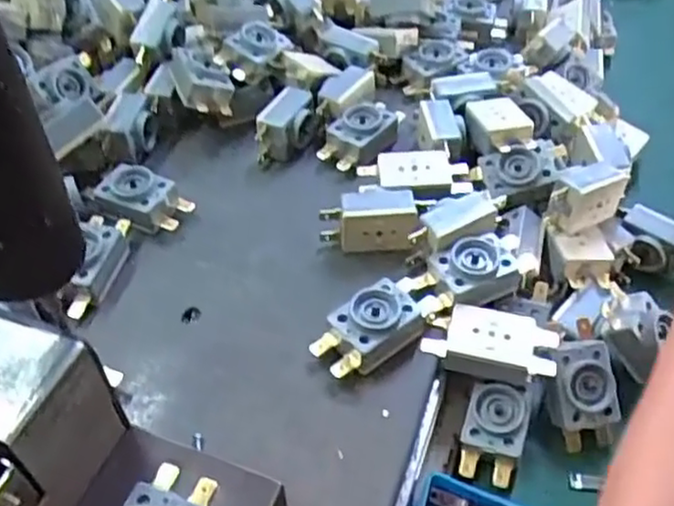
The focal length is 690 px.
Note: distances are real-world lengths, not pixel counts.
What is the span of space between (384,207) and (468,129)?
9.1 cm

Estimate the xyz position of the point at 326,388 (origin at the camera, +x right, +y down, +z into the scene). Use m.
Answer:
(-0.005, 0.060, 0.308)

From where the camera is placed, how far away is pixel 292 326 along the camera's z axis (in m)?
0.33

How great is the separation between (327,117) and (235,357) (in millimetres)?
170

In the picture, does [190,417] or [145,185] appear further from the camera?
[145,185]

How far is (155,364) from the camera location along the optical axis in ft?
1.05

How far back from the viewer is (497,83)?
41.8cm

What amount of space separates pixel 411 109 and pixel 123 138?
176 mm

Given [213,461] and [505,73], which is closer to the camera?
[213,461]

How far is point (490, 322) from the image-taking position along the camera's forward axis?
1.042ft

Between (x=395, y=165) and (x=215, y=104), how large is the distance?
4.51 inches

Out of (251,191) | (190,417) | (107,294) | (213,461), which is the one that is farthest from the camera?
(251,191)

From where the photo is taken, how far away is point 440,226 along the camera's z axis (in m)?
0.34

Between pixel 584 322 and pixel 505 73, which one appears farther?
pixel 505 73

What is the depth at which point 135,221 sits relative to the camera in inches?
14.52

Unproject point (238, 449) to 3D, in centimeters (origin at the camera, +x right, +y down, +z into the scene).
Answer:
(-4.1, 8.2, 29.1)

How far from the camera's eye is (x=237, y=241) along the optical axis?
37.0 cm

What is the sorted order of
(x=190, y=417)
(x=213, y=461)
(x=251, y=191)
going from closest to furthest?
(x=213, y=461) < (x=190, y=417) < (x=251, y=191)

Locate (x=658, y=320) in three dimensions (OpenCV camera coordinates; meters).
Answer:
(0.154, 0.032, 0.333)

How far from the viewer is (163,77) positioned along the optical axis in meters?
0.42

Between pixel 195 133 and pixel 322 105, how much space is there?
0.08m

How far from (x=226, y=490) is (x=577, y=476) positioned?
162mm

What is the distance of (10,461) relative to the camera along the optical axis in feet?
0.69
